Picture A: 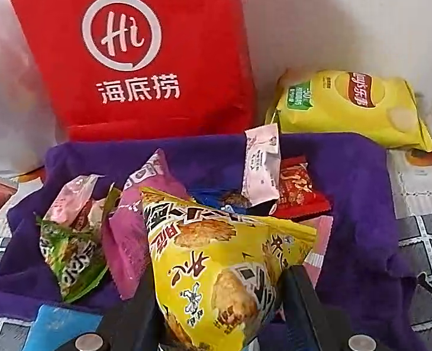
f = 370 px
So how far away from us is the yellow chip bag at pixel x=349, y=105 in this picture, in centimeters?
The depth is 37.8 centimeters.
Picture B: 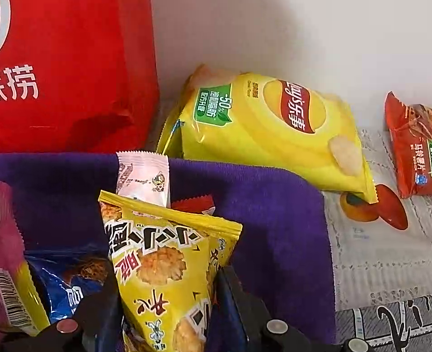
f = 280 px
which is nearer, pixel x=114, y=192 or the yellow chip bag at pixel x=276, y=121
Pixel x=114, y=192, it seems.
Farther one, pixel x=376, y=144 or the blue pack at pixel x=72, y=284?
Pixel x=376, y=144 is deeper.
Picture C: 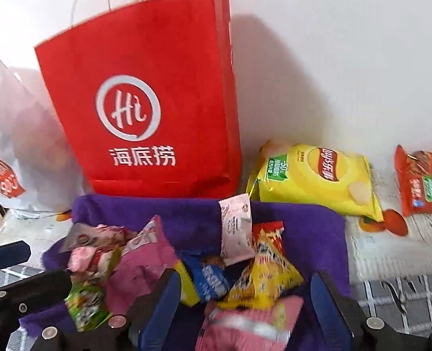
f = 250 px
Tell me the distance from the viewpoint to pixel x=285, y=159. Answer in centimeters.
About 32.6 centimeters.
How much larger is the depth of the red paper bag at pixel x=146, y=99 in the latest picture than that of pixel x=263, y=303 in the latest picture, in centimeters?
7.6 centimeters.
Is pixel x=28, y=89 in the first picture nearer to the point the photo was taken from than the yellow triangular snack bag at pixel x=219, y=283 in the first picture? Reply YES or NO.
NO
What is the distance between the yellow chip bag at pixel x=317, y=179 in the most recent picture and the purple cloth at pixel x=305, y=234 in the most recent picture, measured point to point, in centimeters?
About 8.5 centimeters.
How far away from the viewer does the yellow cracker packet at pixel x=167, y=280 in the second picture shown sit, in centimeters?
8.7 centimeters from the camera.
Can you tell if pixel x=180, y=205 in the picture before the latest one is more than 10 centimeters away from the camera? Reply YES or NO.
YES
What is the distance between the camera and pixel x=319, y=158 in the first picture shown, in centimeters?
Depth: 35.0 centimeters.
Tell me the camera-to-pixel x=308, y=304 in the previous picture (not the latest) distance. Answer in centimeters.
About 13.6 centimeters.
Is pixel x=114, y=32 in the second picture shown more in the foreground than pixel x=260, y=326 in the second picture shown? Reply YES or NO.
NO
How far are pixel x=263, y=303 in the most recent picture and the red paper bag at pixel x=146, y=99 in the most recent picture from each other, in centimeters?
Best guess: 23.0 centimeters.
